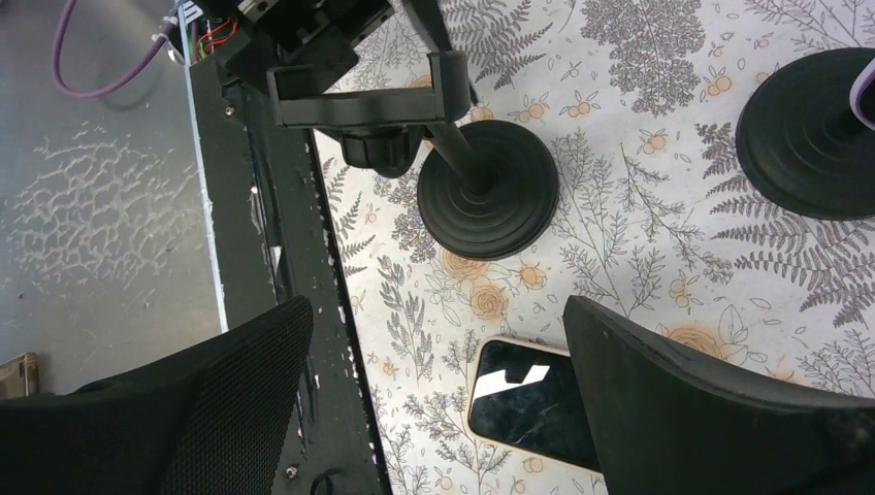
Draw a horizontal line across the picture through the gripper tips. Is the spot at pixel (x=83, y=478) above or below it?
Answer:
below
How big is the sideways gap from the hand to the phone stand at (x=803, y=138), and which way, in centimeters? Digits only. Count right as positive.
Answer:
22.9
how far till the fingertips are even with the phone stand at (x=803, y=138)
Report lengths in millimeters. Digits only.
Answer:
153
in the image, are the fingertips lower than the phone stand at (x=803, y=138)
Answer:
yes
